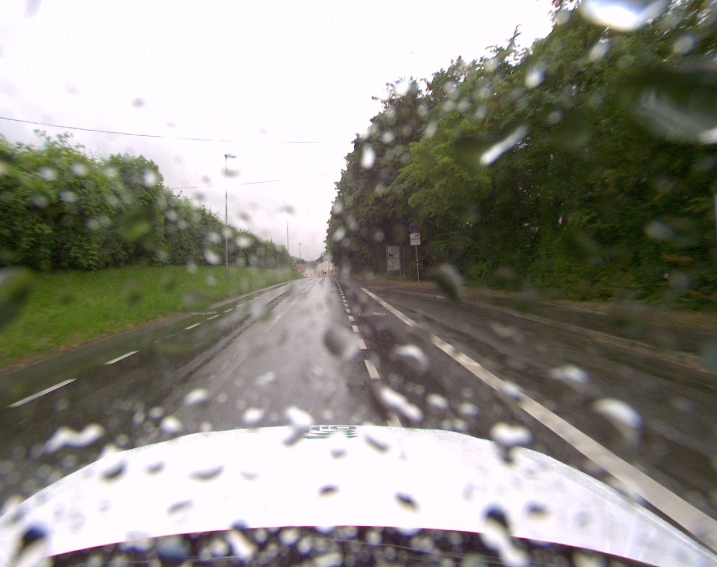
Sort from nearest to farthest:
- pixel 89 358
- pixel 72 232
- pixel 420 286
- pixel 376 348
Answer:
pixel 376 348 → pixel 89 358 → pixel 72 232 → pixel 420 286

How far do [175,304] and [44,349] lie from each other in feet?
22.2

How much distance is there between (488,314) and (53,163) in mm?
12588

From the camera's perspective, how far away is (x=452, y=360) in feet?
22.3

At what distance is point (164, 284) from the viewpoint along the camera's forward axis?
53.1 ft

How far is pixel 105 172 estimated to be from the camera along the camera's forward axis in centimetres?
1369

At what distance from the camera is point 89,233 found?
12.8 metres

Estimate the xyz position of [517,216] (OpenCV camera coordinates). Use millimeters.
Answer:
(5939, -2555, 17406)

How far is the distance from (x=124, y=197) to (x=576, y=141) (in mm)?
14110

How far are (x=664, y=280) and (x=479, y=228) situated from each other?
9.21 m

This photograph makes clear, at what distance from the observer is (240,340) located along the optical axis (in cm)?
854

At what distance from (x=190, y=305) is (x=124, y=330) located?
16.8 feet

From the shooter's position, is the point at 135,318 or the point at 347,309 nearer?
the point at 135,318

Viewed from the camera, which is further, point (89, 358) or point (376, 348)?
point (89, 358)

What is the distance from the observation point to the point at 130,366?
1565cm

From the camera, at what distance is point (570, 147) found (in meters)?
12.0

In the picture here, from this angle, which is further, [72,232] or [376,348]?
[72,232]

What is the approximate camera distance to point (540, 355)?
7.18 m

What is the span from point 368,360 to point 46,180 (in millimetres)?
9208

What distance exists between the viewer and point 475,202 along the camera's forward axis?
1650cm

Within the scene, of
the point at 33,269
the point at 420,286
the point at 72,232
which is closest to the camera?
the point at 33,269

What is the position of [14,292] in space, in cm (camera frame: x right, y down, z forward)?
(-749, 20, 879)

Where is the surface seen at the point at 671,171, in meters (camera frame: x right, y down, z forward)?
(6.76, -2.46, 10.27)
